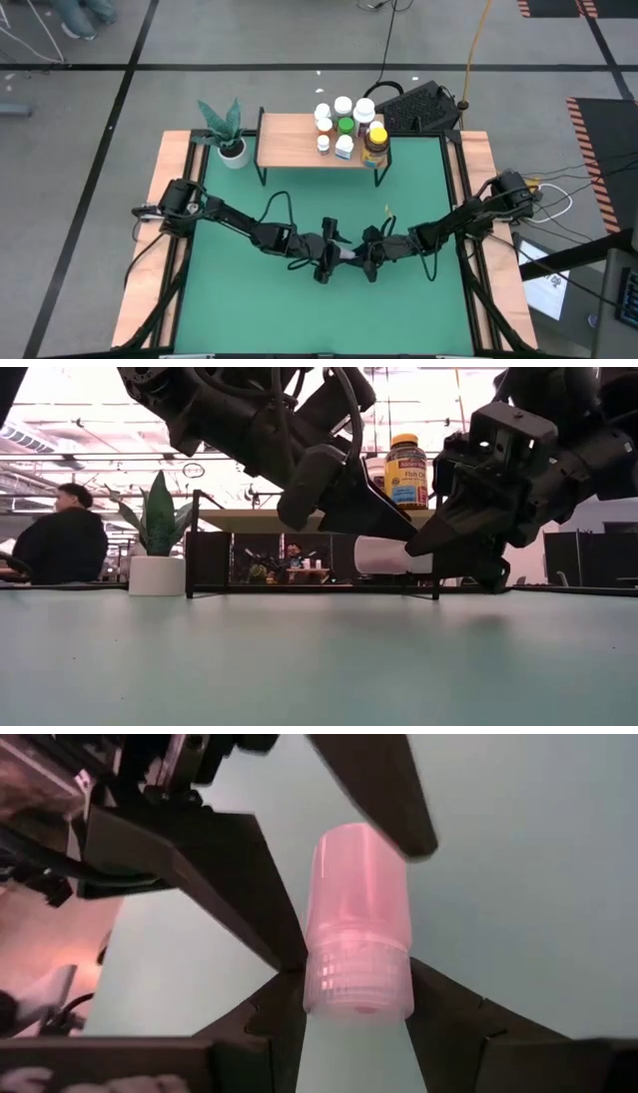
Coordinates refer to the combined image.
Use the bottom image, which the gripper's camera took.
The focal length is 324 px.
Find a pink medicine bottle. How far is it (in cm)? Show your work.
Position in the image: (356, 905)
Edges: (307, 919), (410, 922)
Apparent size = sqrt((410 - 307)**2 + (922 - 919)**2) = 103 px
Real size ~ 3.3 cm
Distance = focal length * real size / apparent size = 324 * 3.3 / 103 = 10.4 cm
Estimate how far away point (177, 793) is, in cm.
11.9
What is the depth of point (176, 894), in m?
0.329
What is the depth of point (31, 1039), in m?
0.036
